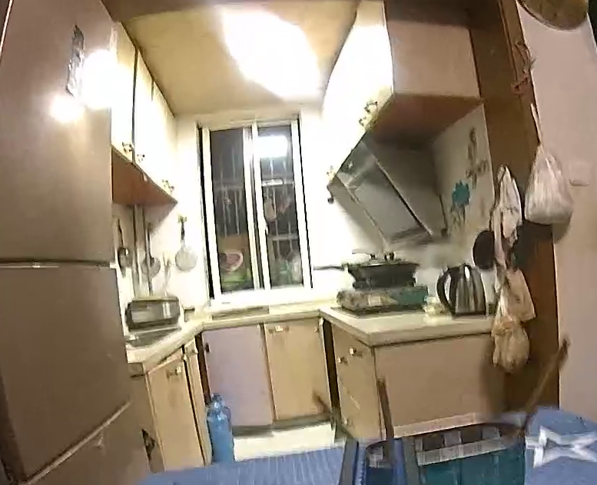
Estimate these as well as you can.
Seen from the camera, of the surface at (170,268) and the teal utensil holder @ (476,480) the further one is the surface at (170,268).
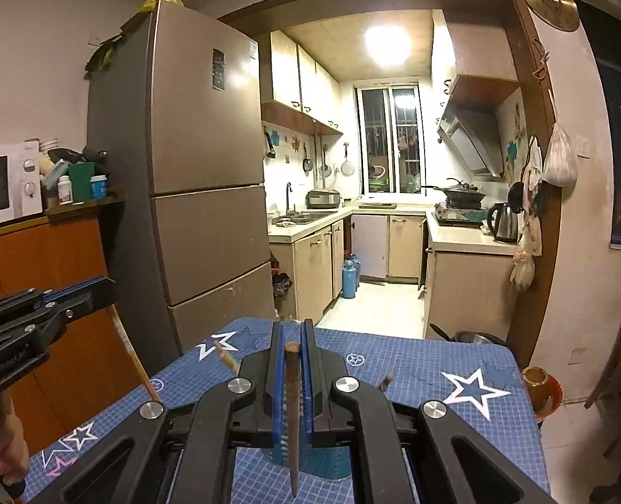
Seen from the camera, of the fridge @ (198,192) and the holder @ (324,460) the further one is the fridge.
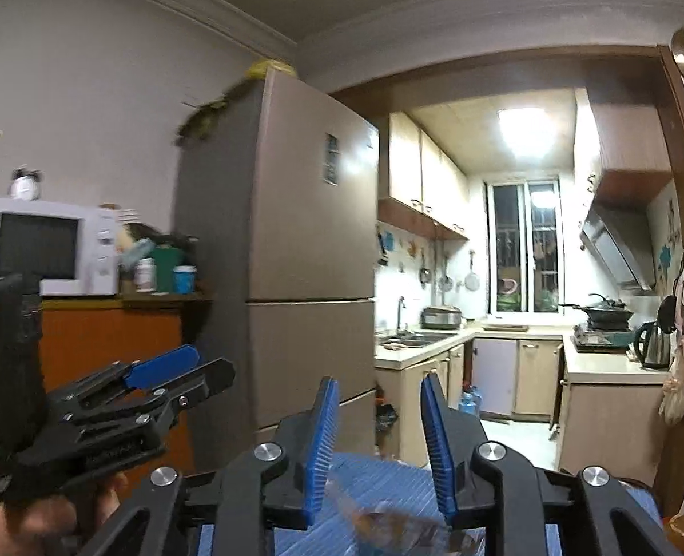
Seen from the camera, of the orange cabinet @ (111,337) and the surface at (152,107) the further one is the surface at (152,107).
